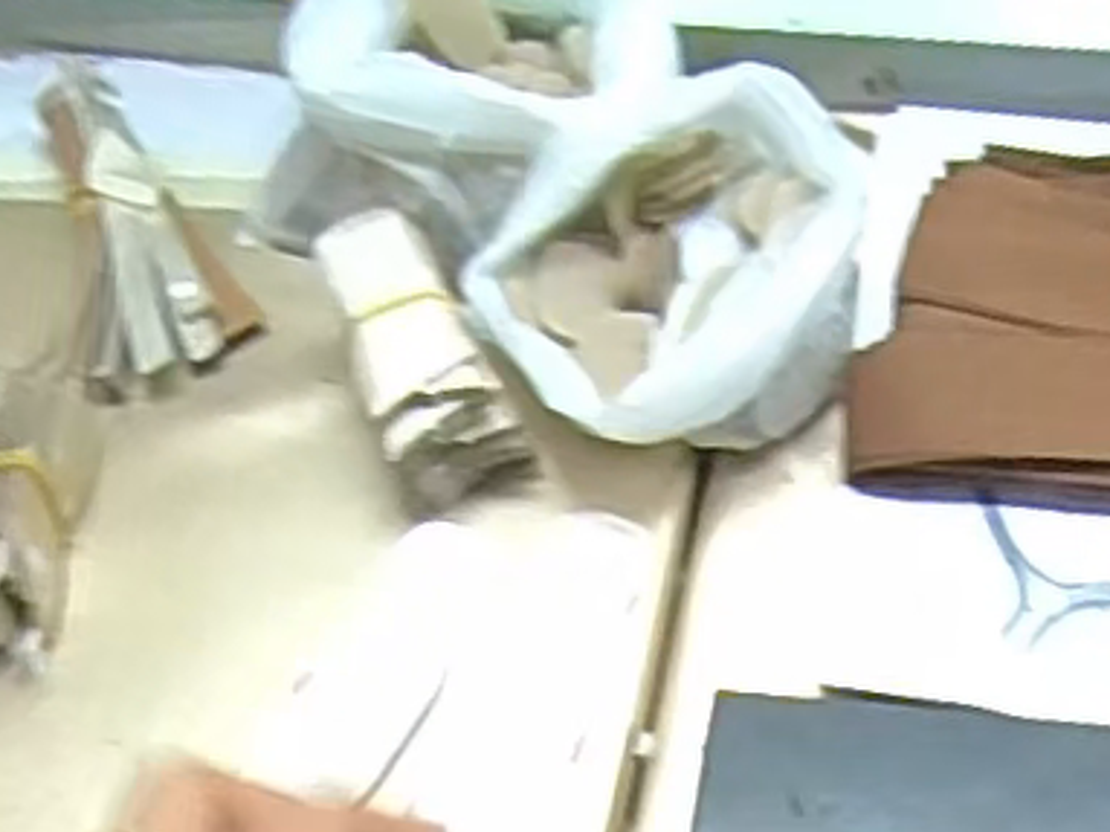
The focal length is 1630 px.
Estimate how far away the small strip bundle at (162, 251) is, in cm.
51.8
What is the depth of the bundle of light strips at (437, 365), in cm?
46.3
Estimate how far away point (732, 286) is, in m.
0.432
